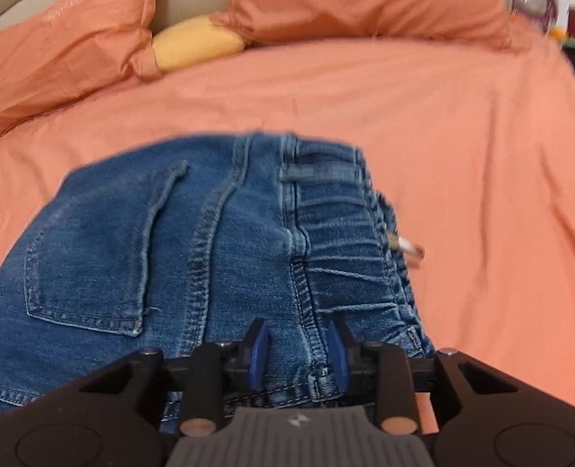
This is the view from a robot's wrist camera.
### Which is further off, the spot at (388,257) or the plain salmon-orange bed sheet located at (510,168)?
plain salmon-orange bed sheet located at (510,168)

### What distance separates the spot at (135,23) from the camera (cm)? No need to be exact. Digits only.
62

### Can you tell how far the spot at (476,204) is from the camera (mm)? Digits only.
253

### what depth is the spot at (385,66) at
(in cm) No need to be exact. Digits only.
48

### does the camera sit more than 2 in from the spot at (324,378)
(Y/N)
Y

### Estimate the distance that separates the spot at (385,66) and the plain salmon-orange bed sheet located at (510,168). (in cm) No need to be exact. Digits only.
29

